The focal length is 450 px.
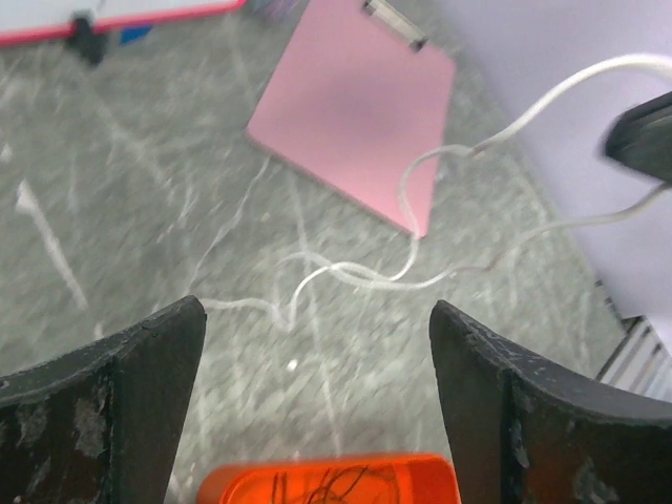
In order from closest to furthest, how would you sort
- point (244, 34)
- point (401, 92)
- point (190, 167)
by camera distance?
point (190, 167), point (244, 34), point (401, 92)

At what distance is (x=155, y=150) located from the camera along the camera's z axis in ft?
1.219

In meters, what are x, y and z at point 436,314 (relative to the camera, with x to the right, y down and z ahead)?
(0.031, 0.019, 0.141)

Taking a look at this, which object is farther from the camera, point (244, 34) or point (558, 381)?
point (244, 34)

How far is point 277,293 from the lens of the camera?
15.17 inches

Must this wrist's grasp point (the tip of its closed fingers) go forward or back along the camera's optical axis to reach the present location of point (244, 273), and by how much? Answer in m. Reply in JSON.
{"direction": "forward", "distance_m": 0.226}

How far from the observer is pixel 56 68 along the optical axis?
0.351 metres

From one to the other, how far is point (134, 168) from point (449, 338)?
0.316 metres

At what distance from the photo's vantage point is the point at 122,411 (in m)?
0.091

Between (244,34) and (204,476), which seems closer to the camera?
(204,476)

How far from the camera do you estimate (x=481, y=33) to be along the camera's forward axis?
2.309 ft

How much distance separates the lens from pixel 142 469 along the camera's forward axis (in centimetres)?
10.2

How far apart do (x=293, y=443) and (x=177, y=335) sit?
0.257 metres

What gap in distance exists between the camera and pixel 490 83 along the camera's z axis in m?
0.721

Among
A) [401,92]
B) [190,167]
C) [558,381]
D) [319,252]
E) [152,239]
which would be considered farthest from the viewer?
[401,92]

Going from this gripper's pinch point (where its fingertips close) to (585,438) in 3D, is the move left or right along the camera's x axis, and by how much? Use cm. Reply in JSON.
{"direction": "right", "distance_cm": 3.9}

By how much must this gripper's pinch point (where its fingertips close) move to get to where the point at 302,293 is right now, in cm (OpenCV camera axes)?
(-2.2, 1.8, 24.8)

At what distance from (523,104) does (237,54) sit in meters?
0.459

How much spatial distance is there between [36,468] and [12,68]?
1.225 feet

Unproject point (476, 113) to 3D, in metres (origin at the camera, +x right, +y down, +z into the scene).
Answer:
(0.196, -0.193, 0.635)

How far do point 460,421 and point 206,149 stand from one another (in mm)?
344

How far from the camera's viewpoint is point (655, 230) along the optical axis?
62.8 centimetres

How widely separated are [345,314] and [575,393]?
1.119 ft

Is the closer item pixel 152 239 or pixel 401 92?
pixel 152 239

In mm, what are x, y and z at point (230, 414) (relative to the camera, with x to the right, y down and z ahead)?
(-78, 119, 332)

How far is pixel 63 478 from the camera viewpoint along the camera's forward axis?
2.82 inches

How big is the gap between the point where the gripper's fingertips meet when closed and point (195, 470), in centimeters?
22.5
